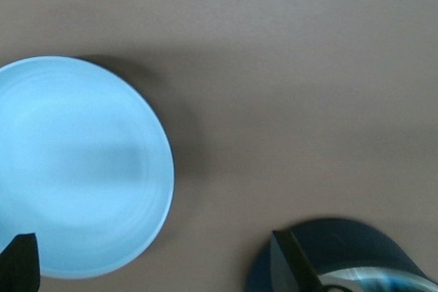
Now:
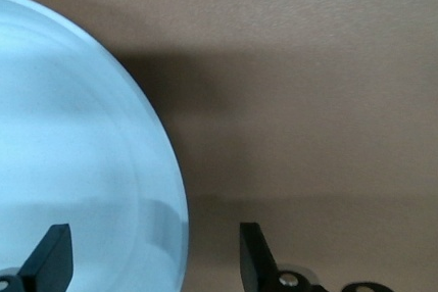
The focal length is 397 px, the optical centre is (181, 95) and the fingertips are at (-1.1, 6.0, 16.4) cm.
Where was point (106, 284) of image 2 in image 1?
[131, 203]
